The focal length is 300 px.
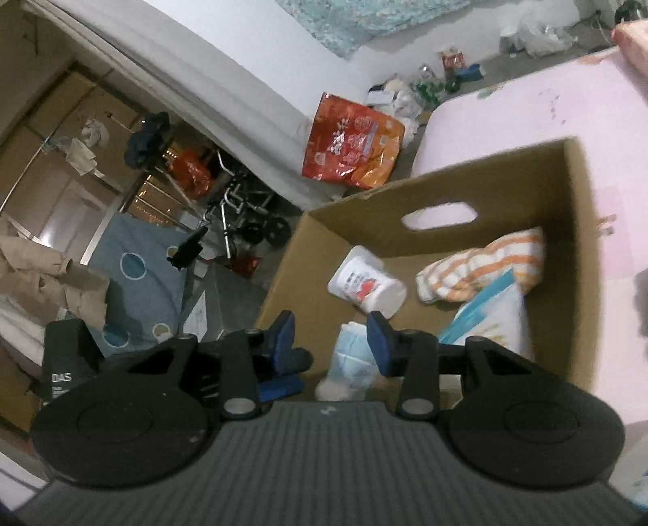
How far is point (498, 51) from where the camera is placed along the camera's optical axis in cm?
112.8

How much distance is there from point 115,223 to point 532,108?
2392 mm

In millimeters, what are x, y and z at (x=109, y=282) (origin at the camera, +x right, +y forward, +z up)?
(-1510, 1717, -248)

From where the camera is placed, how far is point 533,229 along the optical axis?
0.687 ft

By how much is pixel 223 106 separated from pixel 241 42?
309 millimetres

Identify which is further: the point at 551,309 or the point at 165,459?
the point at 551,309

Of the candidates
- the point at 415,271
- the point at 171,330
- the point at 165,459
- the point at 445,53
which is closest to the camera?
the point at 165,459

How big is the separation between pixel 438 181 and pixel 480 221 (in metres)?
0.055

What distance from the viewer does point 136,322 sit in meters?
1.832

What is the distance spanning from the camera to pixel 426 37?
4.033ft

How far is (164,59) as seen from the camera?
0.999 metres

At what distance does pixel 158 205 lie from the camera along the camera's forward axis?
2176mm

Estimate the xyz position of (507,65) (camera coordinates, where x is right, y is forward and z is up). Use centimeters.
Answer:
(85.1, 105.8, 85.4)

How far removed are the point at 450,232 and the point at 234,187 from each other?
4.948ft

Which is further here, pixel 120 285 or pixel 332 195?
pixel 120 285

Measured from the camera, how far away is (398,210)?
28.1cm

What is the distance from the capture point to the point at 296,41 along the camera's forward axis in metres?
1.302

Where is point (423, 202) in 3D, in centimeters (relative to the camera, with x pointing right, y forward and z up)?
(8.5, 25.6, 3.8)

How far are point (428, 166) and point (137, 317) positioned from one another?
2.158 m

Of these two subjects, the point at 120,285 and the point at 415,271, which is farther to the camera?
the point at 120,285

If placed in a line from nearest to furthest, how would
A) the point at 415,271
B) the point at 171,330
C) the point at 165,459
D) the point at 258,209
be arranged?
the point at 165,459 < the point at 415,271 < the point at 258,209 < the point at 171,330

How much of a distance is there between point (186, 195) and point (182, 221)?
318 millimetres

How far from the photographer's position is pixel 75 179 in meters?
1.851
